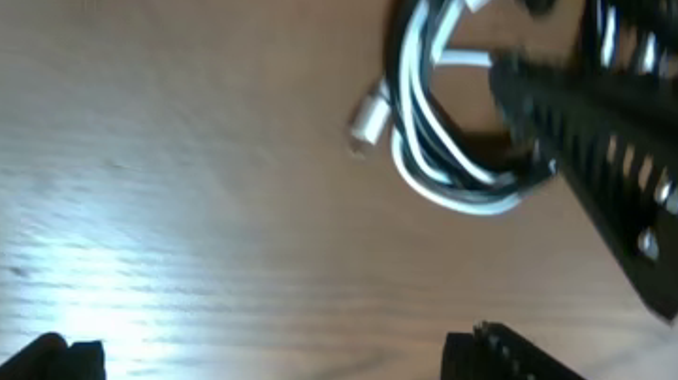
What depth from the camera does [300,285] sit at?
0.903ft

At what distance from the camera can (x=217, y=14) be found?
0.701 ft

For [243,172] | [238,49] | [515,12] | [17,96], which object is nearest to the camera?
[17,96]

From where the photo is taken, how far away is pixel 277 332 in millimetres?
281

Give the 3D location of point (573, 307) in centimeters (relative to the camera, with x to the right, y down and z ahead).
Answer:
(12.5, 6.3, 35.2)

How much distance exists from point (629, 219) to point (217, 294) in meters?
0.16

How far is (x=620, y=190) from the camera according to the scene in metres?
0.17

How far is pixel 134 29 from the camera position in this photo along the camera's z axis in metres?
0.20

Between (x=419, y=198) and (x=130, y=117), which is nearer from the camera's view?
(x=130, y=117)

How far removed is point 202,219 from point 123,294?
4.5cm

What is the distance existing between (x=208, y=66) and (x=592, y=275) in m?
0.24

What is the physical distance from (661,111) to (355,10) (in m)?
0.13

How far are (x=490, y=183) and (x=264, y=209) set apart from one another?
10.2cm

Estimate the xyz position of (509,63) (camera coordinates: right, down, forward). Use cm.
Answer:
(4.7, -3.6, 17.6)

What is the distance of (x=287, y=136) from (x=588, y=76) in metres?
0.12

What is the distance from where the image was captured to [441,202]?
28.1 cm

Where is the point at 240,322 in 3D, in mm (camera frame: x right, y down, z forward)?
(-44, 58, 270)

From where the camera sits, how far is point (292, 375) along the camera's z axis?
294 mm

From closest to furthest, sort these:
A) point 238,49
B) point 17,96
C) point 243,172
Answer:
point 17,96 < point 238,49 < point 243,172

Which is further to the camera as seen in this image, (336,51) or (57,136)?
(336,51)

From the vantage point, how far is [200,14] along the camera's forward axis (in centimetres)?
21.1

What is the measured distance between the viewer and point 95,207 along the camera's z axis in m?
0.22

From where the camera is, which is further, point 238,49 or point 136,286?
point 136,286
